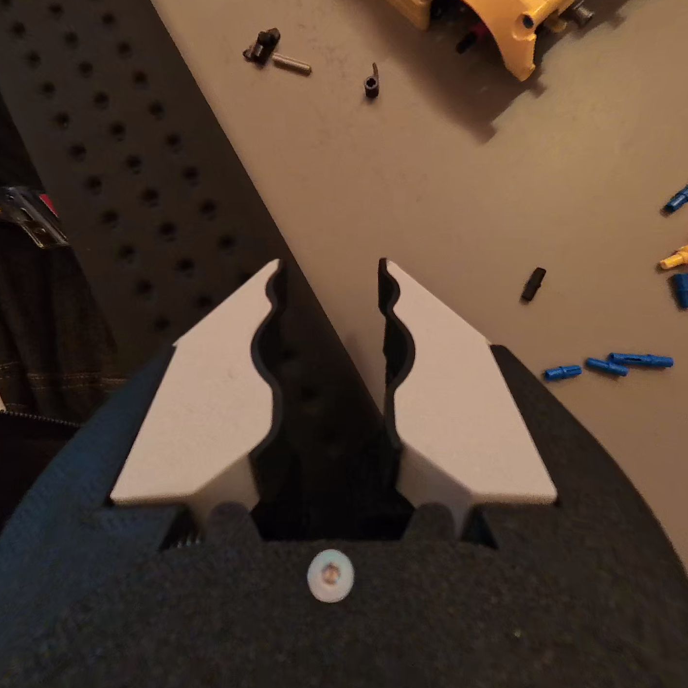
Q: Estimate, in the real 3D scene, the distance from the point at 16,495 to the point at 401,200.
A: They're about 22.9 cm apart.
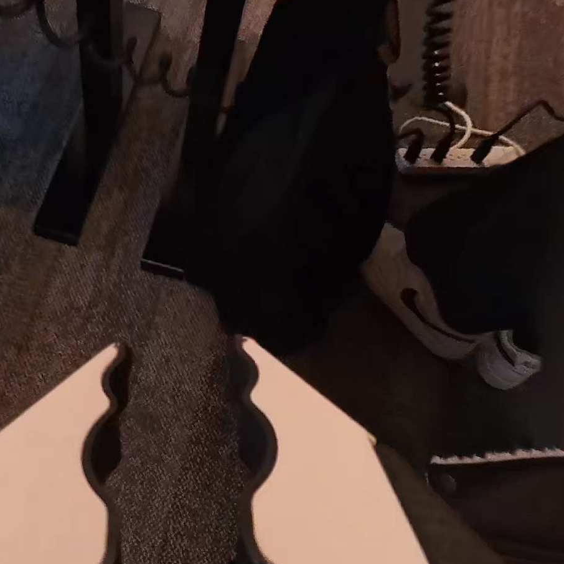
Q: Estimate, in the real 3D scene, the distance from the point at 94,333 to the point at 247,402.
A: They're about 73.5 cm apart.
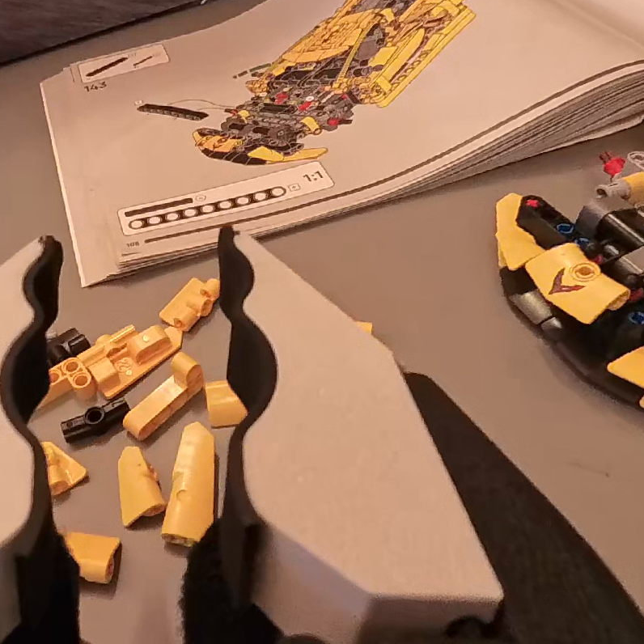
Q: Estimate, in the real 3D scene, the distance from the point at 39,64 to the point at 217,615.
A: They're about 36.0 cm apart.
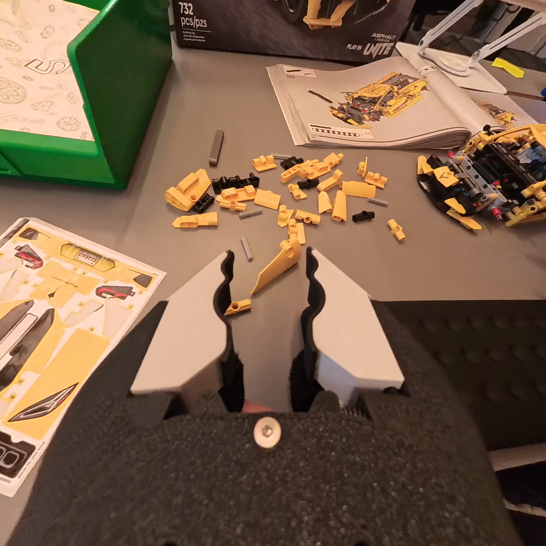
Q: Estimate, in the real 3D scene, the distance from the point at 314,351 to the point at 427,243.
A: They're about 23.5 cm apart.
